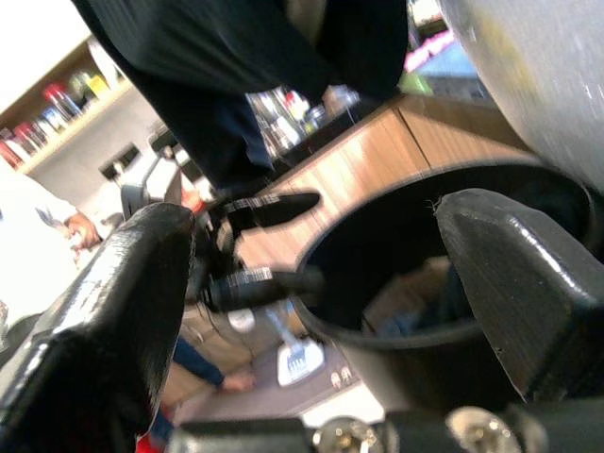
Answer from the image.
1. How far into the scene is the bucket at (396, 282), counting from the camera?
Looking through the camera, the bucket at (396, 282) is about 52.5 centimetres away.
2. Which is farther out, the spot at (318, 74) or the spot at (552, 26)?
When the spot at (318, 74) and the spot at (552, 26) are compared by camera distance, the farther is the spot at (318, 74).
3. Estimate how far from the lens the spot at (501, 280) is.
The camera is separated from the spot at (501, 280) by 7.4 centimetres.
